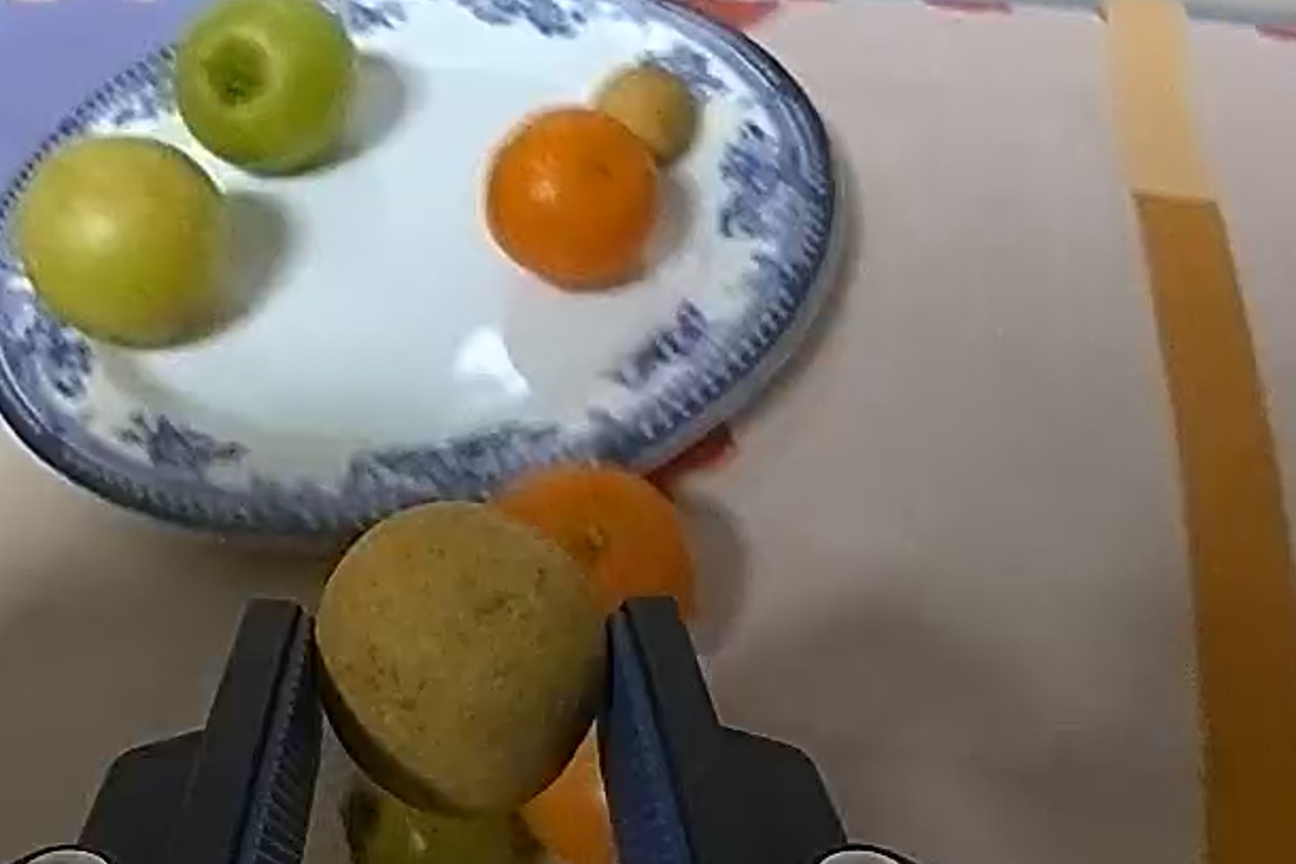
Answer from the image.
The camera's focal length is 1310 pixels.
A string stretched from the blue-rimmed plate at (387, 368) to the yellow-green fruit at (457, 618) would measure 18.8 cm.
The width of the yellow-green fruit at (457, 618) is 2.6 cm.
